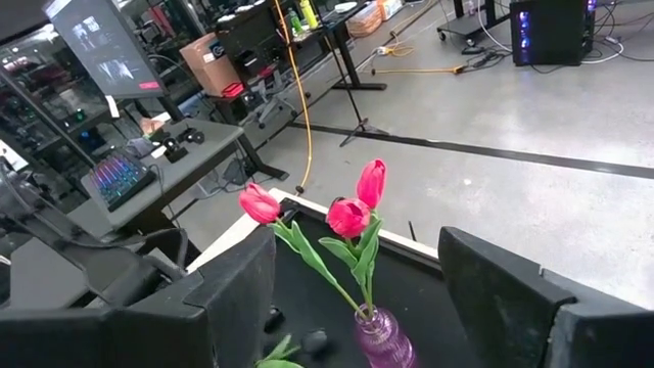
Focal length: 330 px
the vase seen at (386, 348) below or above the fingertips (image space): below
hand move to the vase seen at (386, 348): 0.06 metres to the right, 0.29 metres down, 0.23 metres forward
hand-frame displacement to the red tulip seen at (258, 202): 0.10 metres to the left, 0.10 metres down, 0.25 metres forward
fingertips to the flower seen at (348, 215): 0.17 metres
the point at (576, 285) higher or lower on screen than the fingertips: lower
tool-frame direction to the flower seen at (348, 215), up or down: down
